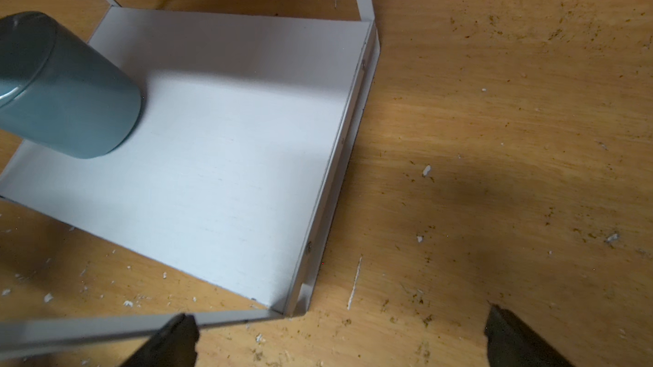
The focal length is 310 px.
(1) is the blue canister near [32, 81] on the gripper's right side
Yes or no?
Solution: No
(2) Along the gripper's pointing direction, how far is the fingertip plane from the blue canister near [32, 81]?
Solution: Approx. 11.8 centimeters
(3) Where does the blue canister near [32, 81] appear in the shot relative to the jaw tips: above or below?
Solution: Above
